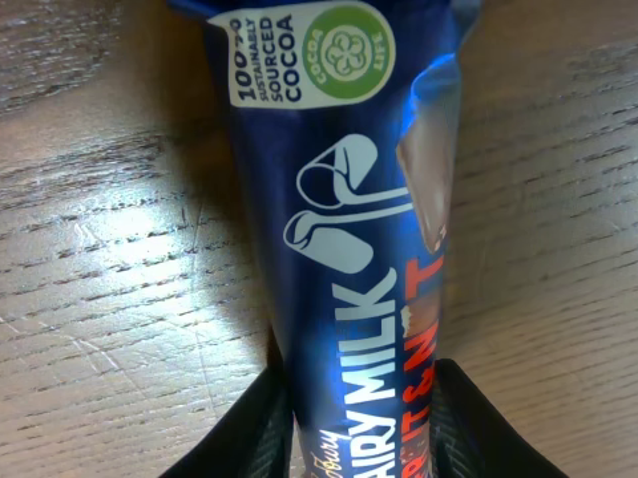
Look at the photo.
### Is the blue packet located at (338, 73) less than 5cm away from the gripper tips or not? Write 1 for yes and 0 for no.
0

